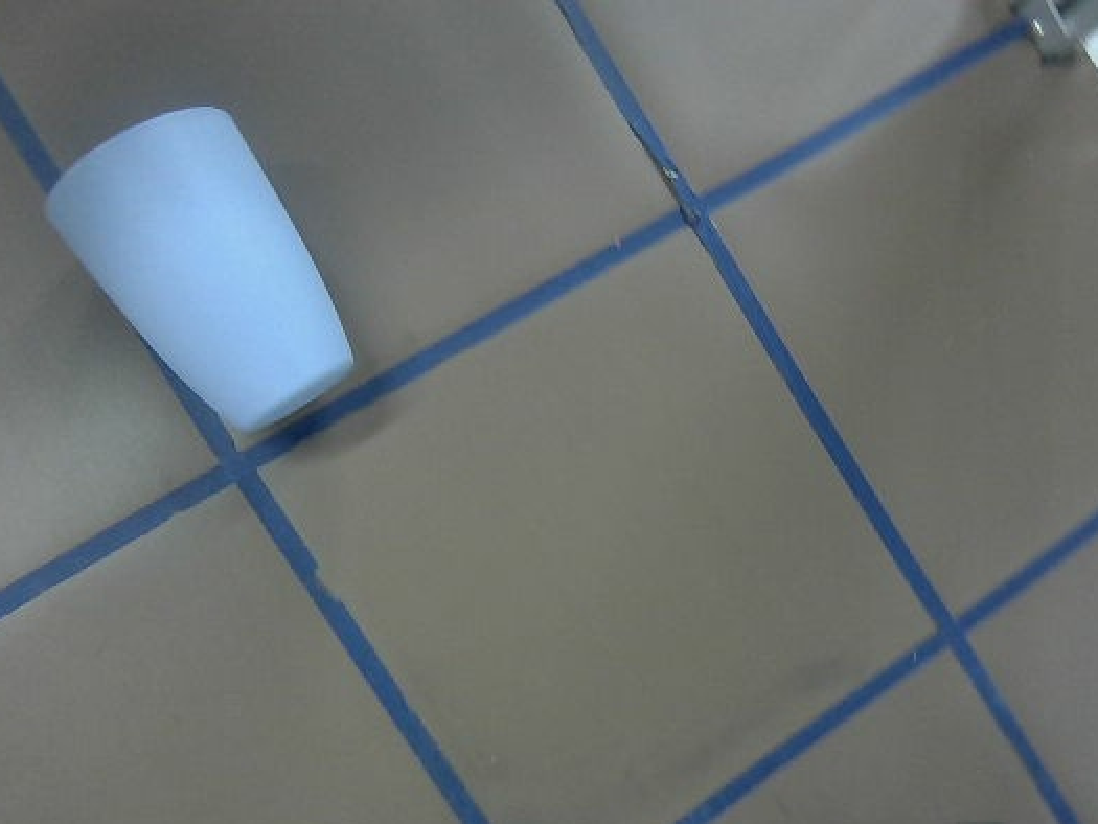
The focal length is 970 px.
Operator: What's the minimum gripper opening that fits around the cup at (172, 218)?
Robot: 0.071 m
